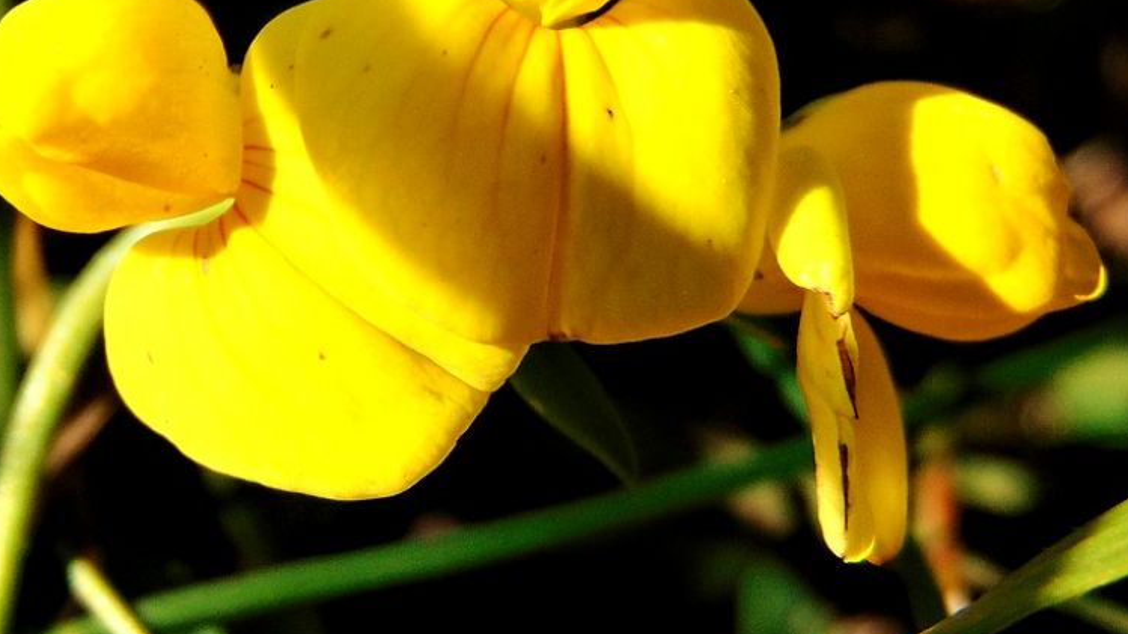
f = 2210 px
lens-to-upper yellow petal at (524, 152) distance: 1.8 inches.
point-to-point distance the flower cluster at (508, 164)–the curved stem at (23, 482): 0.7 inches.
